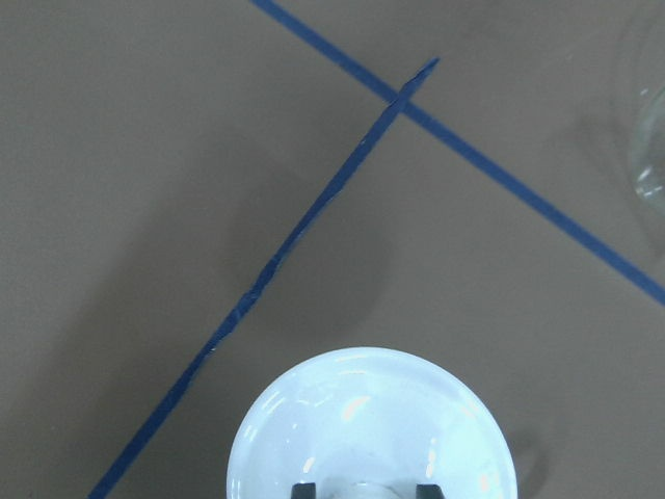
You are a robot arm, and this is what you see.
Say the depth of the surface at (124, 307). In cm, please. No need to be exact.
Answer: Estimated at 32cm.
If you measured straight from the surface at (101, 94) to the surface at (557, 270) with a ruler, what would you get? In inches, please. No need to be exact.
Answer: approx 13in
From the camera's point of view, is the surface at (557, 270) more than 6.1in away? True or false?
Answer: True.
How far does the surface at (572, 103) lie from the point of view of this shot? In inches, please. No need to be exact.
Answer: It's roughly 13in from the lens.
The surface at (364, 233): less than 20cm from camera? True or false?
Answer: False.
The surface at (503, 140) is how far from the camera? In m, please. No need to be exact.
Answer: Around 0.33m.
